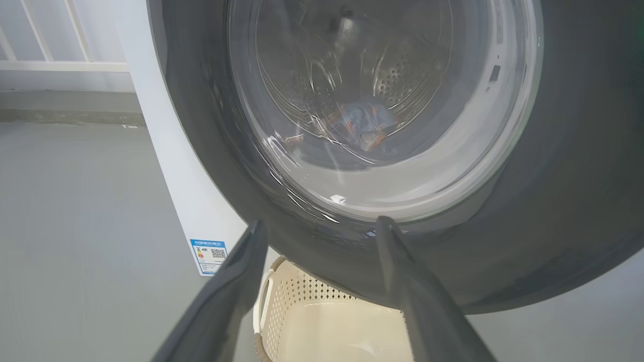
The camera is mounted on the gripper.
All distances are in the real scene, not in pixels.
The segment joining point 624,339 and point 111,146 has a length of 146.3 cm.
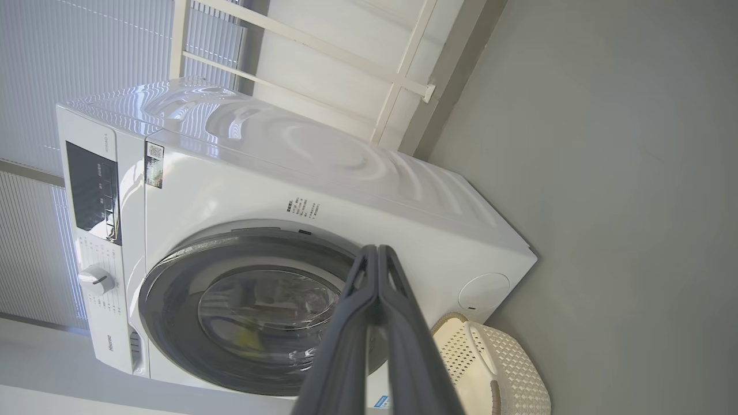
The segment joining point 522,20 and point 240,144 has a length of 89.3 cm.
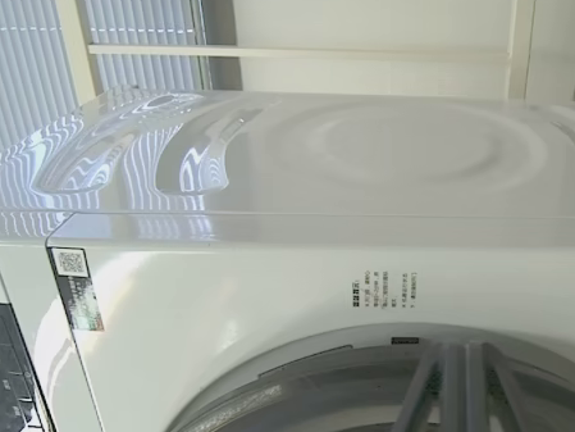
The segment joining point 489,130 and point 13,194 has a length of 41.5 cm.
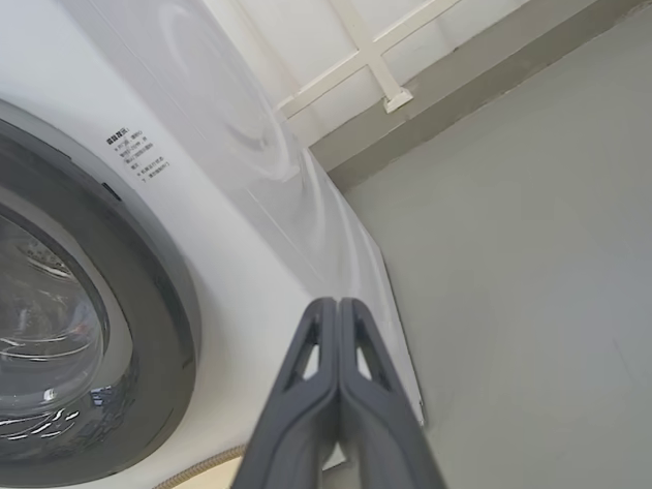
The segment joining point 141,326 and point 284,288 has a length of 13.3 cm.
